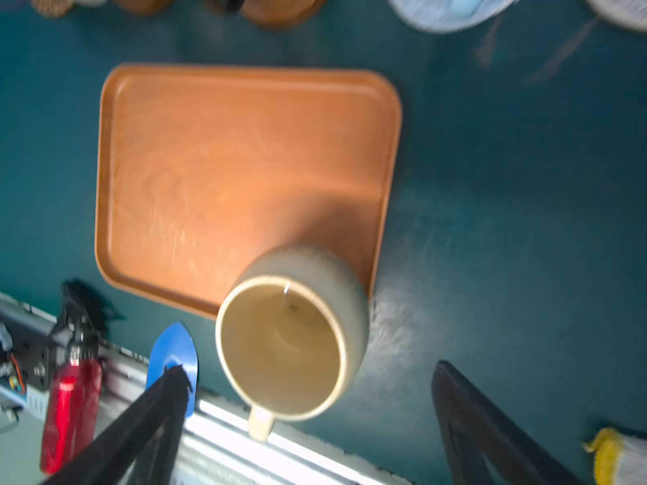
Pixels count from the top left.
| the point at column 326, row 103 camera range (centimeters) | 23 |
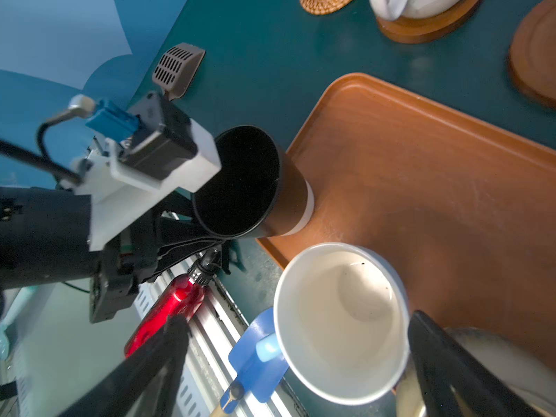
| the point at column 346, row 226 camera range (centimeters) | 25 |
